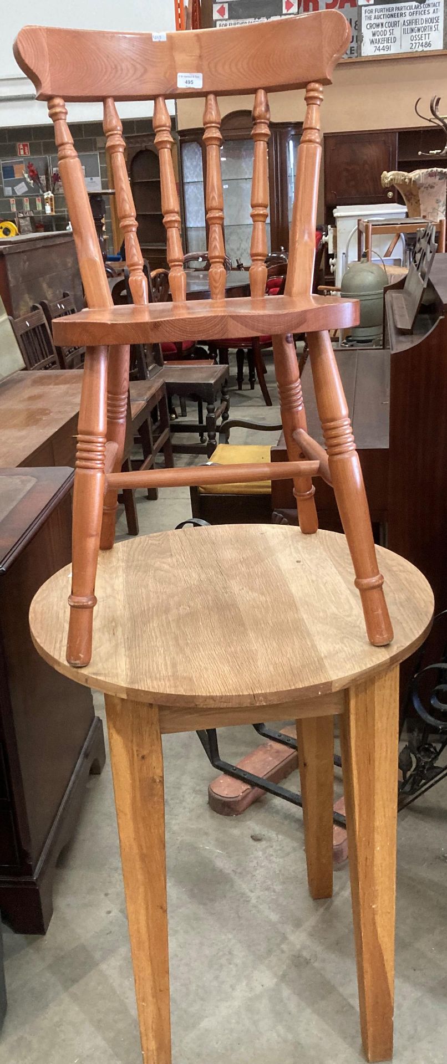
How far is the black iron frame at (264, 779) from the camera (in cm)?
170.1
